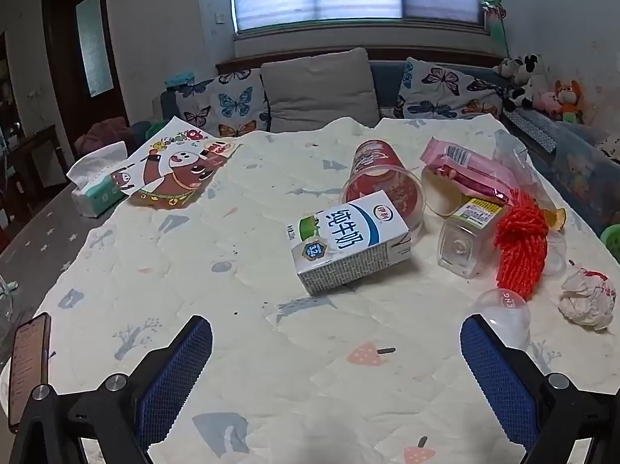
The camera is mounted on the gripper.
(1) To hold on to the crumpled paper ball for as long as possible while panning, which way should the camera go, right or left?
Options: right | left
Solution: right
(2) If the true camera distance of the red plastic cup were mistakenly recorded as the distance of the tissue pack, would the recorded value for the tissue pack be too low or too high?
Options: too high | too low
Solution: too low
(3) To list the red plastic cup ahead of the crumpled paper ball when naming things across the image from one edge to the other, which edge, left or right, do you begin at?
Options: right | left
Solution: left
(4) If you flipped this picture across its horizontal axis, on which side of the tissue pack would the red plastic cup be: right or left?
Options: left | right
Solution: right
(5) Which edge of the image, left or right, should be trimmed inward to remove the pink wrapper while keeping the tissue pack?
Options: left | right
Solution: right
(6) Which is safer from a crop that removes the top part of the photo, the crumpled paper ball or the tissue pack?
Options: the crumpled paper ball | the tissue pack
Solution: the crumpled paper ball
